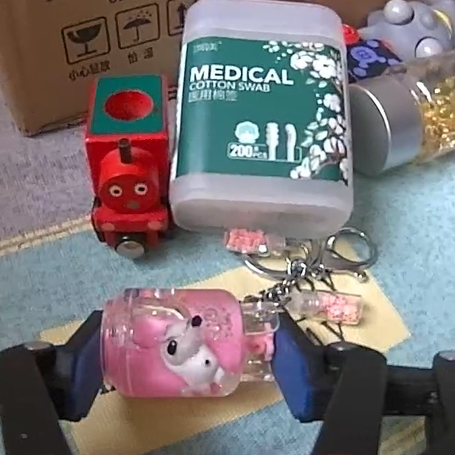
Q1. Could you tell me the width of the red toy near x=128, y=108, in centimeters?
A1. I'd say 2.7 cm.

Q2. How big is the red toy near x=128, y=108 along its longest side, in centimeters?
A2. Looks like 6.5 cm.

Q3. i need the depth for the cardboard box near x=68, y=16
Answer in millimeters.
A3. I'd estimate 190 mm.

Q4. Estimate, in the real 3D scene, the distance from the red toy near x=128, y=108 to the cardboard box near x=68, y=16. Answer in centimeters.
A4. My estimate is 5.3 cm.

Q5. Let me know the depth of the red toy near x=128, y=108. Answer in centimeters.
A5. That's 17.4 cm.

